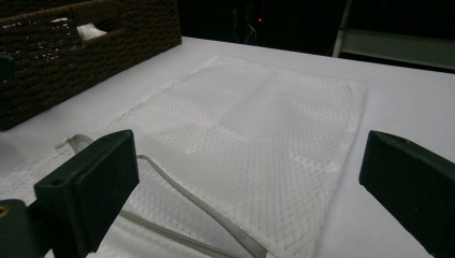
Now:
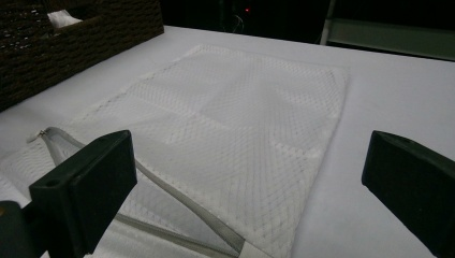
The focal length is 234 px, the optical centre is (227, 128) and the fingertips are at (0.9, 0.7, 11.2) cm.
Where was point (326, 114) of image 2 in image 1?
[344, 128]
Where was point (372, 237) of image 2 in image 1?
[393, 253]
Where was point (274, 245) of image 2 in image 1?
[295, 257]
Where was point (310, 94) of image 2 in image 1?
[327, 107]
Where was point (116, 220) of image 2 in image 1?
[142, 227]
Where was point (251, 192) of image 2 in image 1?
[272, 204]
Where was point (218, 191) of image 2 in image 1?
[240, 202]
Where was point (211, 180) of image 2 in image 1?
[233, 190]
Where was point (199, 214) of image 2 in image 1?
[222, 224]
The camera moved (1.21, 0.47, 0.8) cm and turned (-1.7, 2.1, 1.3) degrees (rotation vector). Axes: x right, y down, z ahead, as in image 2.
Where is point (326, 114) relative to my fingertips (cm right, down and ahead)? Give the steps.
In image 1: (344, 128)
Lens distortion: small
Without the rotation = (344, 128) rotated by (1.7, -2.1, -1.3) degrees = (333, 119)
Parallax in x = 333 - 326 = 7 px, too small to triangulate
Depth ~ 26.9 cm
Right of the camera = (x - centre x) * depth / focal length = (326 - 227) * 26.9 / 234 = 11.4 cm
Down from the camera = (y - centre y) * depth / focal length = (114 - 128) * 26.9 / 234 = -1.6 cm
From the fingertips = (right, down, depth) - fingertips = (11.4, -1.6, 26.9) - (0.9, 0.7, 11.2) = (10.5, -2.3, 15.7) cm
Between the fingers? no
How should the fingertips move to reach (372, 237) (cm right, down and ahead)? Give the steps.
In image 1: (393, 253)
Lens distortion: small
Without the rotation = (393, 253) rotated by (1.7, -2.1, -1.3) degrees = (381, 238)
Parallax in x = 381 - 372 = 9 px, too small to triangulate
Depth ~ 16.3 cm
Right of the camera ~ 10.3 cm
Down from the camera ~ 7.6 cm
From the fingertips = (right, down, depth) - fingertips = (10.3, 7.6, 16.3) - (0.9, 0.7, 11.2) = (9.4, 6.9, 5.1) cm
Between the fingers? no
